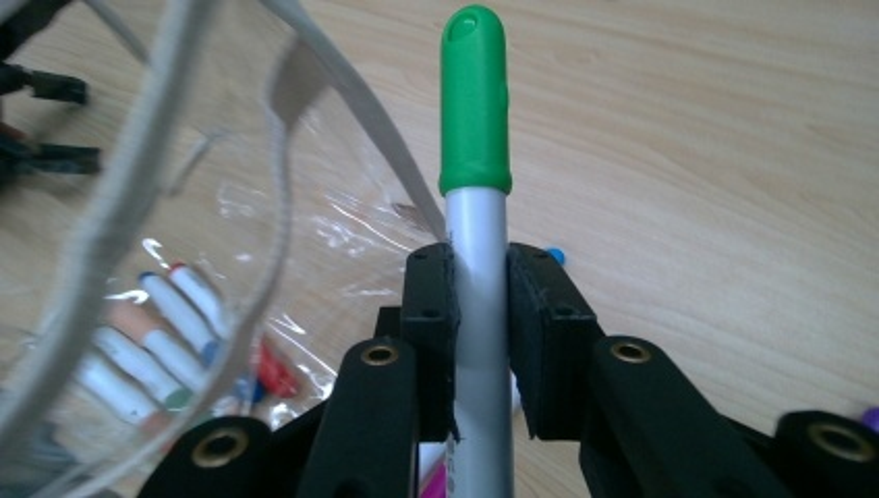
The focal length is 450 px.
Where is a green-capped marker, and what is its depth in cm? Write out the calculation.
Location: (473, 98)
Edge pixels: (442, 100), (506, 100)
Span in pixels = 506 - 442 = 64 px
Real span ≈ 1.7 cm
Depth = focal length * real span / span in pixels = 450 * 1.7 / 64 = 12.0 cm
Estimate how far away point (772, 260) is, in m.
0.266
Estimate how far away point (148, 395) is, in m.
0.280
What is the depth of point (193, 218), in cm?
34.8
